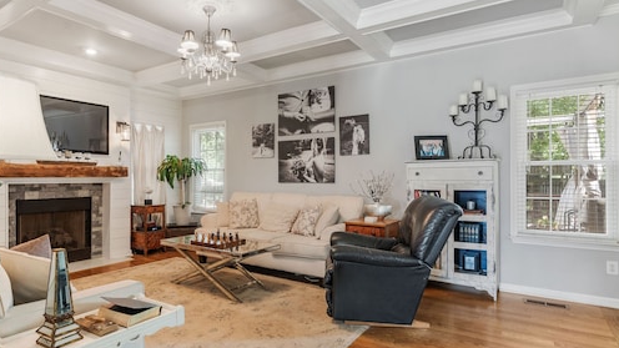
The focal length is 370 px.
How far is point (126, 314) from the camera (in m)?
1.593
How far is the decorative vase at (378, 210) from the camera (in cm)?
438.3
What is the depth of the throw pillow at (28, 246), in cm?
220.0
